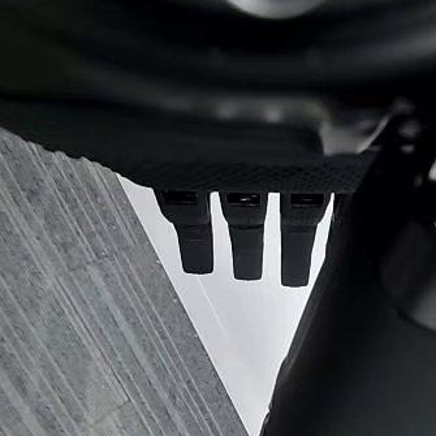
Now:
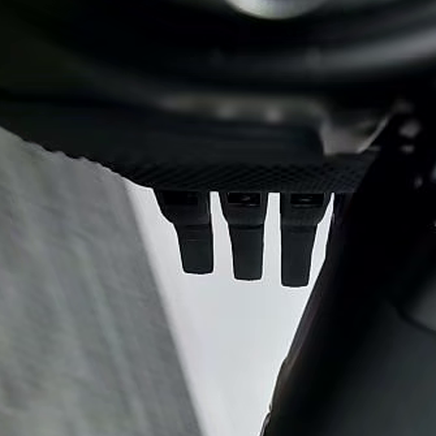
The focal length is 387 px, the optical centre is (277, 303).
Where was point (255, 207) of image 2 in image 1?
on the gripper
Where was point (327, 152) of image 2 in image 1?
on the gripper
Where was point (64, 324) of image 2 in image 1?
[92, 354]
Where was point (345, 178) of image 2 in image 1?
on the gripper
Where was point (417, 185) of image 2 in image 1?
on the gripper
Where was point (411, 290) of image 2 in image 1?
on the gripper
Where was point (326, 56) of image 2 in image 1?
on the gripper
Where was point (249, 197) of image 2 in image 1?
on the gripper
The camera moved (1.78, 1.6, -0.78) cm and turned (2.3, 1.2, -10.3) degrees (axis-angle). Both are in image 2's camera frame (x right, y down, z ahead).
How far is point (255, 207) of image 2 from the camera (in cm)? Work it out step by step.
In image 1: it moves with the camera, so can't triangulate
Estimated depth ~ 13.3 cm
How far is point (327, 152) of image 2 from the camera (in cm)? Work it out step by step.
In image 1: it moves with the camera, so can't triangulate
Estimated depth ~ 5.3 cm
